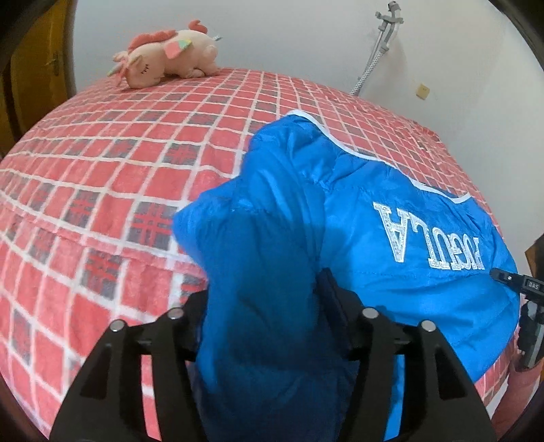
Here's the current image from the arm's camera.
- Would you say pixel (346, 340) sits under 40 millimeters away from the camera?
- No.
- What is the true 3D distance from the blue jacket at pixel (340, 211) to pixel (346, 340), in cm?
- 9.2 centimeters.
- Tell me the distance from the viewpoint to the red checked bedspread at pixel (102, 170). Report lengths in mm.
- 175 millimeters.
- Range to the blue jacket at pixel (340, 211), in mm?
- 138 millimeters.
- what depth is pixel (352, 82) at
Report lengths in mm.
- 870 millimeters.
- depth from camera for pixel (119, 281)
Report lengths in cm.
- 11.8 centimeters.
